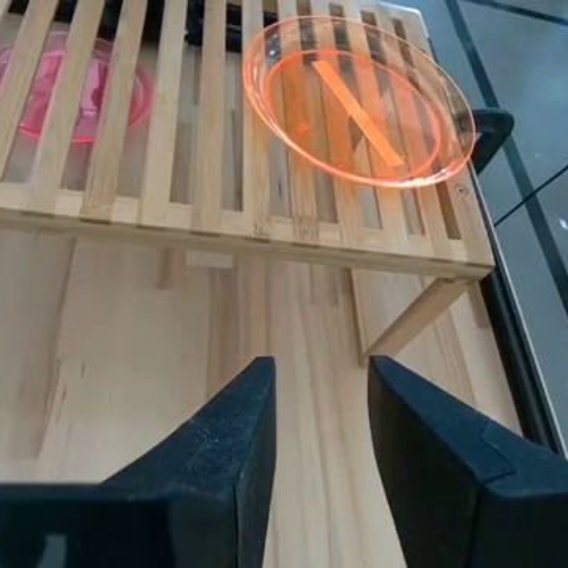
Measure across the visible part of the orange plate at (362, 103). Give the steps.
Actual size ≈ 15.0 cm
Edges: (248, 47), (467, 157)
Size in the image = √((467 − 248)² + (157 − 47)²) = 245 px
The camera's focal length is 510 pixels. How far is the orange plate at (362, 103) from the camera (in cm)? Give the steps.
Depth = focal length × actual size ÷ size in the image = 510 × 15.0 ÷ 245 = 31.2 cm
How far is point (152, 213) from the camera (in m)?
0.244
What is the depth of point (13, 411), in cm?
35.0
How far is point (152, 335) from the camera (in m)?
0.404
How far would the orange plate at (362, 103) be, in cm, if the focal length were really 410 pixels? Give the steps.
Depth = focal length × actual size ÷ size in the image = 410 × 15.0 ÷ 245 = 25.1 cm
